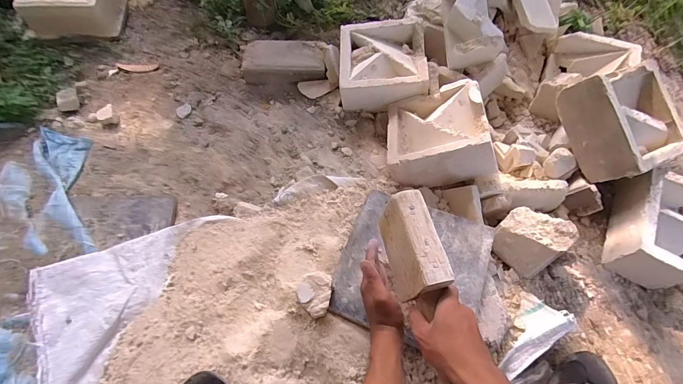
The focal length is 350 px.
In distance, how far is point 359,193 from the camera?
2.348ft

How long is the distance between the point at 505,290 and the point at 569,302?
121 millimetres

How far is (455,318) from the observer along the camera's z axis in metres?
0.43

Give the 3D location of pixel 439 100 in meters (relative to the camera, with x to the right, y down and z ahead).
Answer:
(0.219, -0.205, 0.774)

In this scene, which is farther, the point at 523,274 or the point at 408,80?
the point at 408,80

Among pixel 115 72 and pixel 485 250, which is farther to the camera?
pixel 115 72

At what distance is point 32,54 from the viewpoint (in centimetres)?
96.7

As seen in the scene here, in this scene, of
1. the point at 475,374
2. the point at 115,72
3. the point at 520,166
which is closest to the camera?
the point at 475,374

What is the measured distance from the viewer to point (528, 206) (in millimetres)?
679

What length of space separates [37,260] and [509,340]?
2.858ft

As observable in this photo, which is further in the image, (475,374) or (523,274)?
(523,274)

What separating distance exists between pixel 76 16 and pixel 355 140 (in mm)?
871

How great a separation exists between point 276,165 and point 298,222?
0.567 feet

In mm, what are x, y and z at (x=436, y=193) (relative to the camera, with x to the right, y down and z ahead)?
(200, 3, 729)

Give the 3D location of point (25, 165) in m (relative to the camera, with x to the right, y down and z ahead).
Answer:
(-0.719, -0.061, 0.792)

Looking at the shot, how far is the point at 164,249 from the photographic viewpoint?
26.88 inches

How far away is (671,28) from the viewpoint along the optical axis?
969 millimetres

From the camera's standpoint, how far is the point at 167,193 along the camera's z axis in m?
0.76

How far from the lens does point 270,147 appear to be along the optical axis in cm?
81.6

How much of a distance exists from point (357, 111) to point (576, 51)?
22.47 inches

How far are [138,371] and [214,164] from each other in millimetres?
430

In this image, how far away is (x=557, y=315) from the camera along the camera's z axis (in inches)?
23.34

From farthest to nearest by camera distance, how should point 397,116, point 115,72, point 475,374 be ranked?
point 115,72, point 397,116, point 475,374
